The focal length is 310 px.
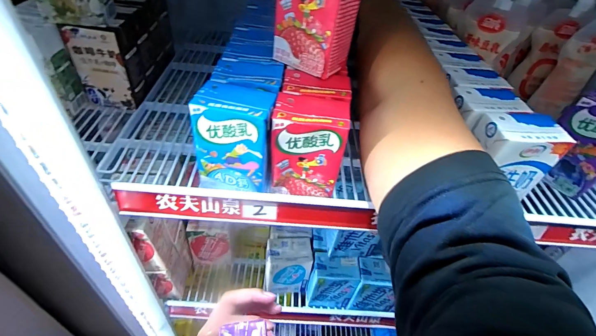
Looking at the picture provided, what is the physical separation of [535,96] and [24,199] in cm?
60.8

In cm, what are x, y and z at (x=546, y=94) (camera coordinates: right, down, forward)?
(36.2, -10.7, 45.6)

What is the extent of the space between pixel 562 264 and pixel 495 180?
0.384m

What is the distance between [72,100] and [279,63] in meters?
0.272

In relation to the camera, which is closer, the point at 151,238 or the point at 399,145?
the point at 399,145

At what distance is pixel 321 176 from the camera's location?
29.7 cm

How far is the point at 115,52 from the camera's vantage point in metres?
0.374

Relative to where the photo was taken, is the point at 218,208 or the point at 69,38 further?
the point at 69,38

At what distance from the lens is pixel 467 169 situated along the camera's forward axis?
230mm

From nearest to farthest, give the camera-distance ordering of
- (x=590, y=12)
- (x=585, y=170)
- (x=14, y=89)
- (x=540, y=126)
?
(x=14, y=89) → (x=540, y=126) → (x=585, y=170) → (x=590, y=12)

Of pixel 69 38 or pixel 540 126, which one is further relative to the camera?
pixel 69 38

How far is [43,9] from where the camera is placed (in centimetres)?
34.0

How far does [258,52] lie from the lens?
333mm

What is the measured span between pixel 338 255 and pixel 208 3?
56.6cm

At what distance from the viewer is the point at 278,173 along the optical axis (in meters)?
0.298

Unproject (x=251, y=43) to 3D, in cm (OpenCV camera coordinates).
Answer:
(-5.1, -13.7, 34.8)

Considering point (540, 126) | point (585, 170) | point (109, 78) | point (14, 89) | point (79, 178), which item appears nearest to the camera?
point (14, 89)

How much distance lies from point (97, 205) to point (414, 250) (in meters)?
0.268

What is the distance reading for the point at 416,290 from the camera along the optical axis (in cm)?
22.3

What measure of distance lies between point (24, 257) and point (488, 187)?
0.360 m

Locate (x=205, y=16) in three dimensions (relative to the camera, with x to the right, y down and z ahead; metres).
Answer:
(-0.196, -0.321, 0.667)

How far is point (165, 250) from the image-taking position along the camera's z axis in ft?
1.333

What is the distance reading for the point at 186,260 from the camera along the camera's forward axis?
50.1cm
